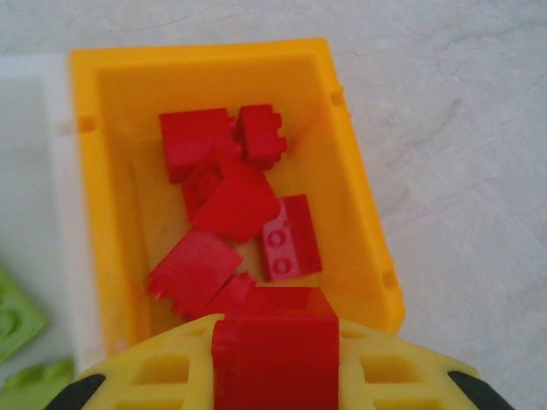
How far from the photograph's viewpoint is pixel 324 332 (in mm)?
59

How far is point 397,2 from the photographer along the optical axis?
29.4 centimetres

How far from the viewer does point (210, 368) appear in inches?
2.57

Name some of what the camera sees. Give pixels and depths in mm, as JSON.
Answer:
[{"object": "orange-yellow bin", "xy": [366, 211], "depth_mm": 160}, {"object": "red lego", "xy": [275, 354], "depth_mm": 59}]

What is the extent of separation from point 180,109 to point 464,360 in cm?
24.6

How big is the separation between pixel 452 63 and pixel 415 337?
22.2 centimetres

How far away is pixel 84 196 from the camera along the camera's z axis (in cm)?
13.5

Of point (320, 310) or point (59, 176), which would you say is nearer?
point (320, 310)

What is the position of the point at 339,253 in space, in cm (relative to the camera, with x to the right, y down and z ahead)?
(3.5, 2.5, 18.5)

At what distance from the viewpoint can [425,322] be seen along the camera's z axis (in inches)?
9.38

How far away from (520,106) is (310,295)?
316 millimetres

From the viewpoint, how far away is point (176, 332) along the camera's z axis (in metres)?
0.078

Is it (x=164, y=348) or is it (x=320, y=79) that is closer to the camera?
(x=164, y=348)

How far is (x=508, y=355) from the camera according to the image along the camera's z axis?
24.6 cm

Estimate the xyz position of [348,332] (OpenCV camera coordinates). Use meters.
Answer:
(0.017, 0.029, 0.078)

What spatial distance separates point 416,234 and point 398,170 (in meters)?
0.049

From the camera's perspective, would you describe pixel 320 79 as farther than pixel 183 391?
Yes

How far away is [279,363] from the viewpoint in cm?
5.9
